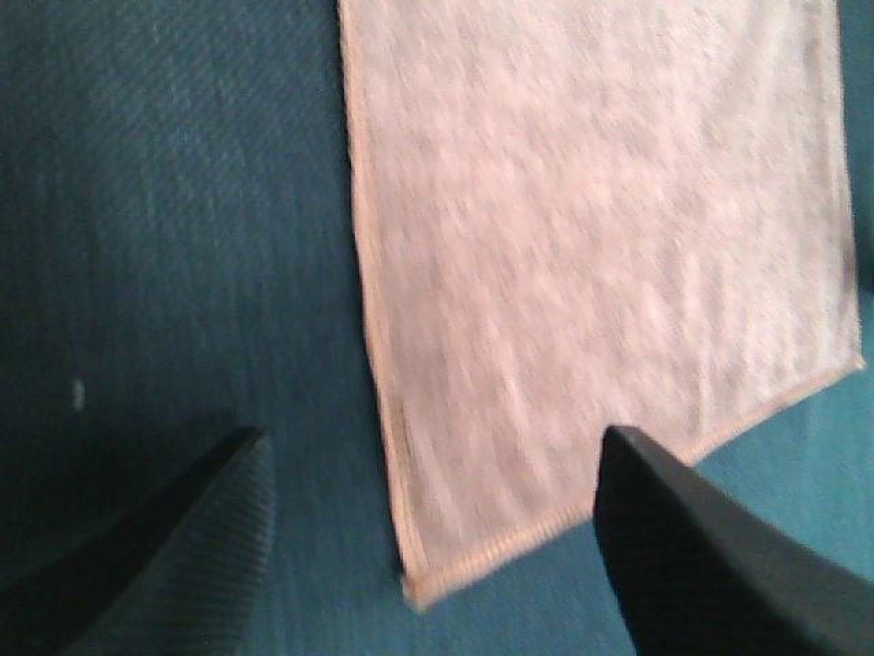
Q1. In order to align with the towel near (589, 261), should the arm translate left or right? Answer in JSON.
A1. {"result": "right"}

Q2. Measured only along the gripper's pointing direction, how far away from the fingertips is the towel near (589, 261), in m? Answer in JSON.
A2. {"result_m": 0.10}

